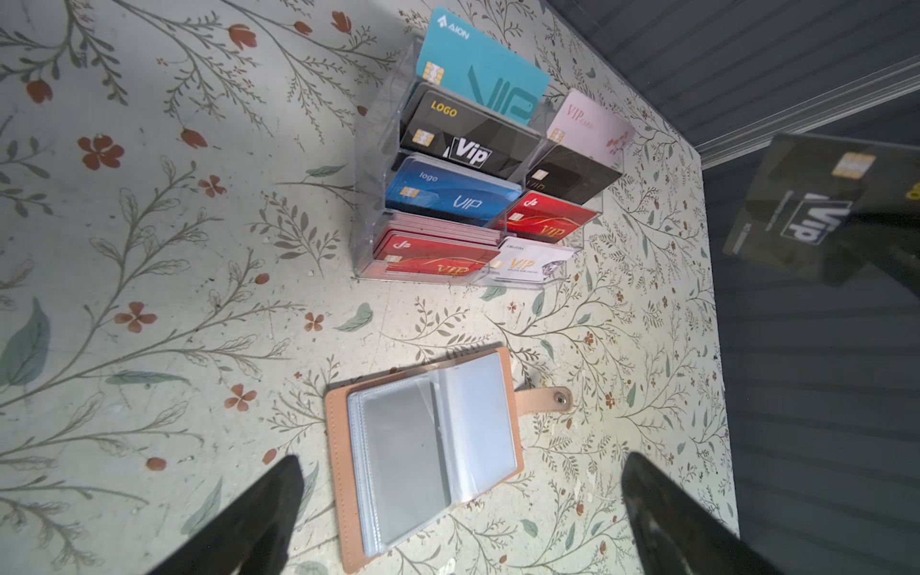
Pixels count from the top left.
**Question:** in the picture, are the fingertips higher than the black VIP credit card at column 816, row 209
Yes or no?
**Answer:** No.

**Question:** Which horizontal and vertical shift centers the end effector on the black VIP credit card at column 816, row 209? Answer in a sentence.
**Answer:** Correction is 18.0 cm right and 4.8 cm up.

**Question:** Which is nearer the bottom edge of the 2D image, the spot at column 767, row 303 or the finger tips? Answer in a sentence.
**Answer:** The finger tips are closer to the bottom edge than the spot at column 767, row 303.

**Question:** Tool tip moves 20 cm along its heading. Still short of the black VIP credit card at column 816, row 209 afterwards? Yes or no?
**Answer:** no

